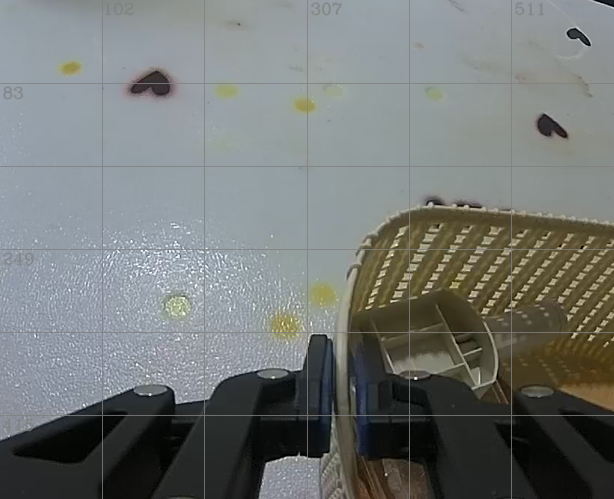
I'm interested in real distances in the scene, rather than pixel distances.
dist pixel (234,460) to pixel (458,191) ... 0.292 metres
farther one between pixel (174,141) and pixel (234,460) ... pixel (174,141)
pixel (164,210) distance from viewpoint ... 0.295 metres
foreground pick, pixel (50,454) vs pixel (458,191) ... pixel (50,454)
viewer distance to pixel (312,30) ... 0.406 metres
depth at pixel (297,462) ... 0.232 metres
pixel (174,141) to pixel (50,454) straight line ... 0.267 metres
